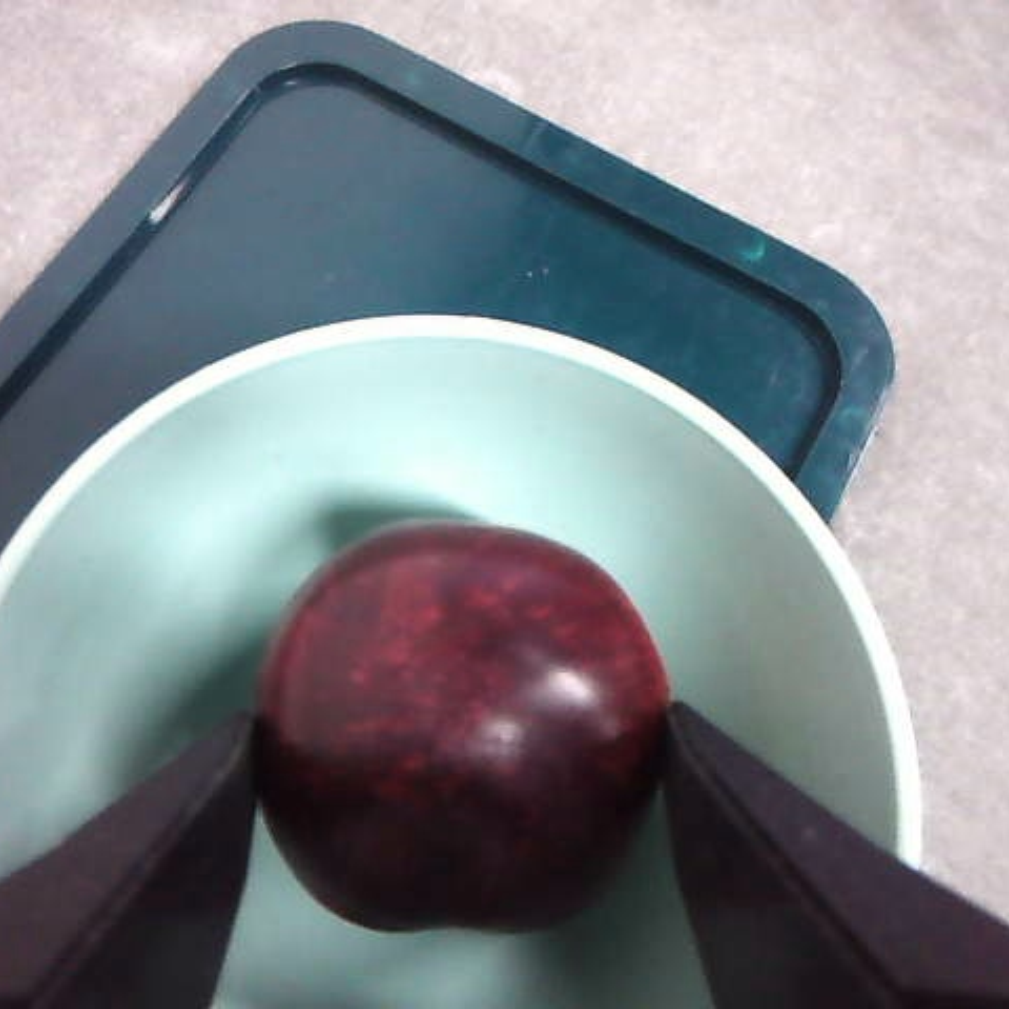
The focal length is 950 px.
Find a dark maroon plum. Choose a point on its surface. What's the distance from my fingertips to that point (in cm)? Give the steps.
Where the fingertips would meet: at (471, 735), depth ≈ 12.3 cm
Dark maroon plum: at (463, 682), depth ≈ 10.8 cm
Forward = object depth − fingertip depth = 10.8 − 12.3 = -1.5 cm
Right of the fingertips ≈ -0.1 cm
Down from the fingertips ≈ -1.0 cm
Total distance = √(forward² + right² + down²) = √((-1.5)² + (-0.1)² + (-1.0)²) = 1.8 cm
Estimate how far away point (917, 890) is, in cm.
7.9
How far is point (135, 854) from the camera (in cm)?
8.7
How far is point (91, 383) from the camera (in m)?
0.195
